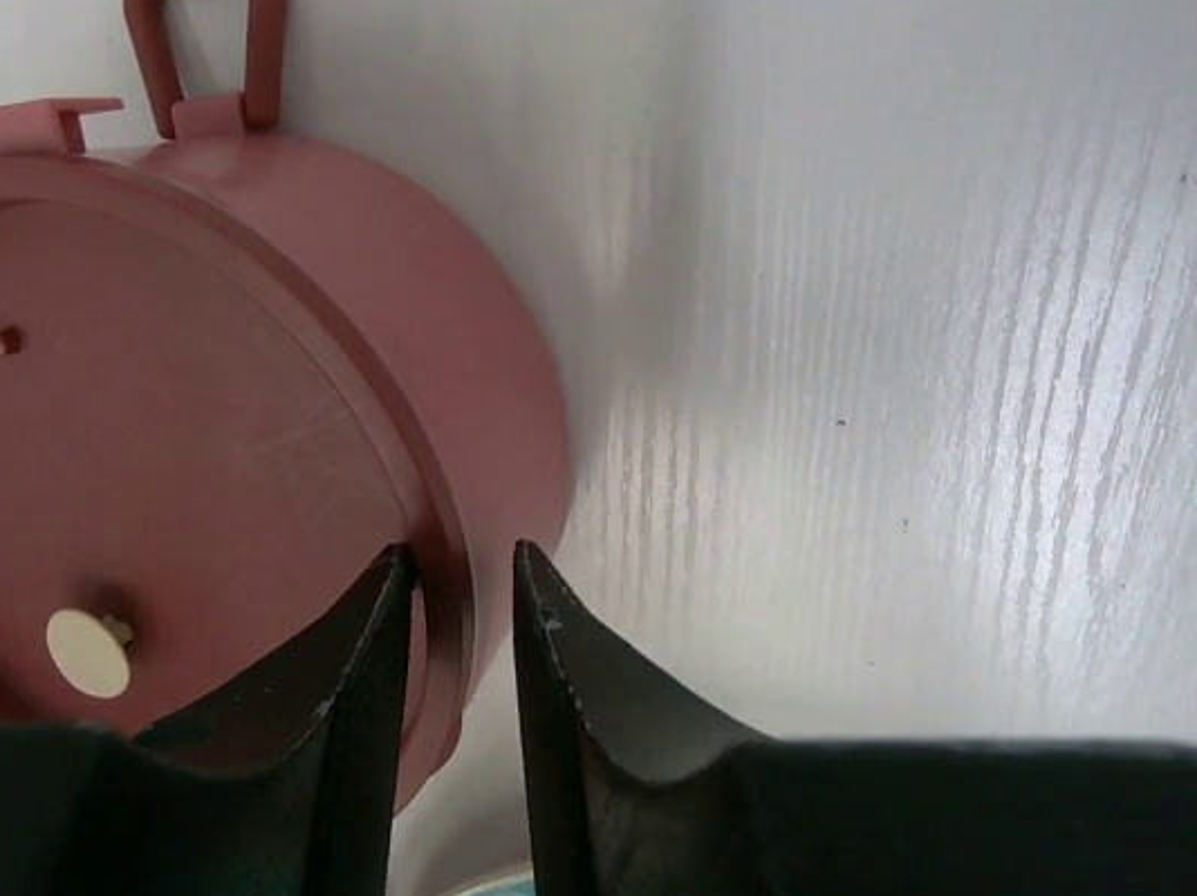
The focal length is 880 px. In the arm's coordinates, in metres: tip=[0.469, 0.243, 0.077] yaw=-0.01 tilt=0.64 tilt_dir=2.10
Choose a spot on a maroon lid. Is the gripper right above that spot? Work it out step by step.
Maroon lid: at (93, 404)
Going straight down, the gripper lands at: (457, 552)
Offset right in the picture ≈ -0.073 m
Offset up in the picture ≈ 0.017 m
Picture right, in the arm's axes = (cos(yaw), sin(yaw)) = (cos(-0.01), sin(-0.01)) = (1.000, -0.010)
Picture up, in the arm's axes = (-sin(yaw), cos(yaw)) = (0.010, 1.000)
Move = offset right · picture right + offset up · picture up = -0.073 · (1.000, -0.010) + 0.017 · (0.010, 1.000) = (-0.073, 0.018) m
Target = tip + move = (0.469, 0.243) + (-0.073, 0.018) = (0.396, 0.261) m
Length of the move = √((-0.073)² + 0.018²) = 0.075 m
Lined up (within 0.02 m)? 0.075 ≥ 0.02, so no
